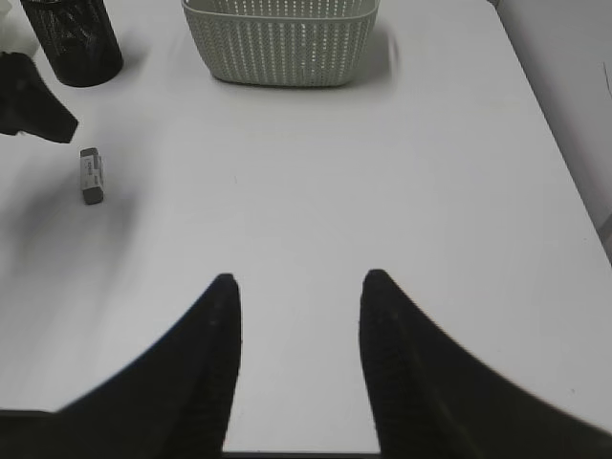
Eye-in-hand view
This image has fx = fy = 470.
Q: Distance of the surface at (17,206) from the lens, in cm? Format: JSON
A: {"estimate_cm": 41.2}
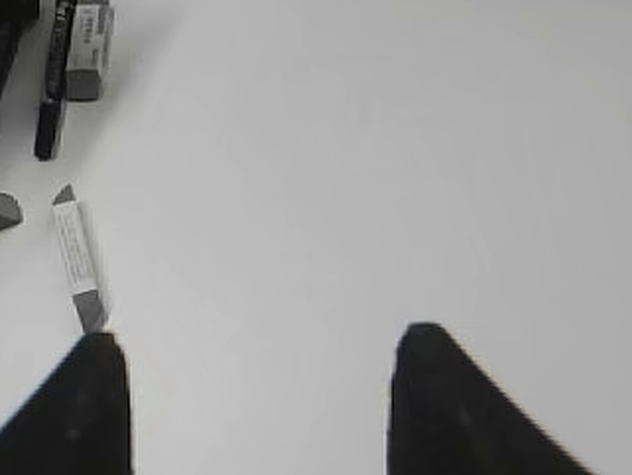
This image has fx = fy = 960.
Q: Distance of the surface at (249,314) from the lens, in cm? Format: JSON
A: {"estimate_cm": 36.6}
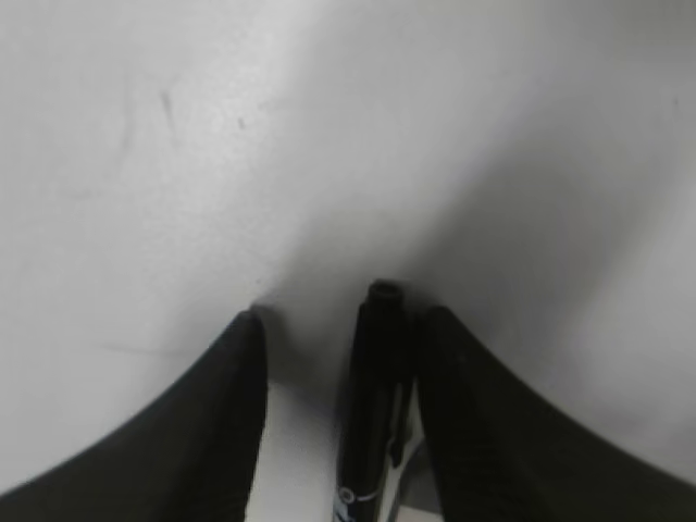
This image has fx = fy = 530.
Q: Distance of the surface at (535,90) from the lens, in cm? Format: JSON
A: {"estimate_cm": 8.8}
